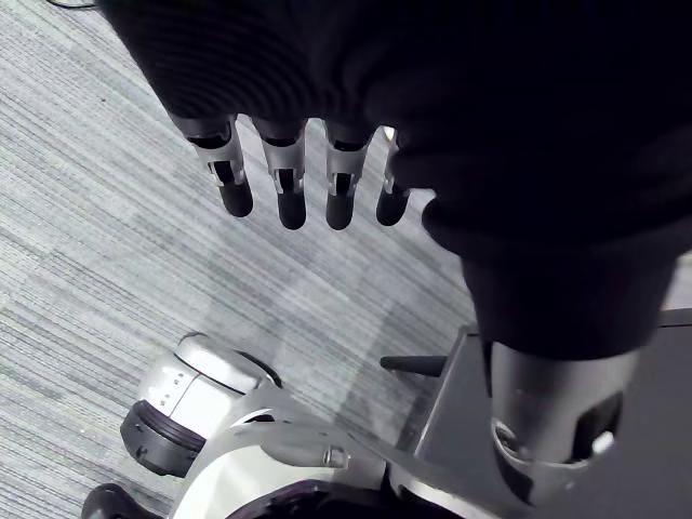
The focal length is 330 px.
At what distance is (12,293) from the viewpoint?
492 mm

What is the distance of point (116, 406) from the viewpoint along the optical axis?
1.744 feet

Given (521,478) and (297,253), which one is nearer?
(521,478)

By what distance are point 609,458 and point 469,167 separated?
11.43 inches

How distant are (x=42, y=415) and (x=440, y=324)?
75.7 centimetres

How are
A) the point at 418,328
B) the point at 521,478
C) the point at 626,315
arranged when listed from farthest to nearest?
the point at 418,328 > the point at 521,478 > the point at 626,315

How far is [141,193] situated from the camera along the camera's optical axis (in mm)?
575

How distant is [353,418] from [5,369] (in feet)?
1.90

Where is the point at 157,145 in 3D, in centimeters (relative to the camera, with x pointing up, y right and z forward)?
(22.7, -35.9, 59.3)

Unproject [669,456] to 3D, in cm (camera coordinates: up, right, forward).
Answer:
(-12.0, 20.3, 20.8)

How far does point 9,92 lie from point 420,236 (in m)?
0.80

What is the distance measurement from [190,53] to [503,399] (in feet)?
0.33

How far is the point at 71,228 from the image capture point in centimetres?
53.2

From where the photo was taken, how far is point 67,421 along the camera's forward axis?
0.50 m

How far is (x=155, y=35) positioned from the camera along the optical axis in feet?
0.21

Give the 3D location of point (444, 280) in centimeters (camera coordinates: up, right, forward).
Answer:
(-2.5, 22.5, 82.0)

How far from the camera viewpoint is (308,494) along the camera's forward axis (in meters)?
0.12

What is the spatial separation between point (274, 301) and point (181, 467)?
38.4 centimetres

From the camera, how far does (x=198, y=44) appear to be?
2.55 inches

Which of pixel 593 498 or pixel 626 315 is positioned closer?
pixel 626 315

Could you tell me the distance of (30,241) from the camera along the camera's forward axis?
1.668 ft

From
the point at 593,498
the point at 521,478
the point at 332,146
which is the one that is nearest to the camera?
the point at 521,478

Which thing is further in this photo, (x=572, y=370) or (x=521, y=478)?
(x=521, y=478)
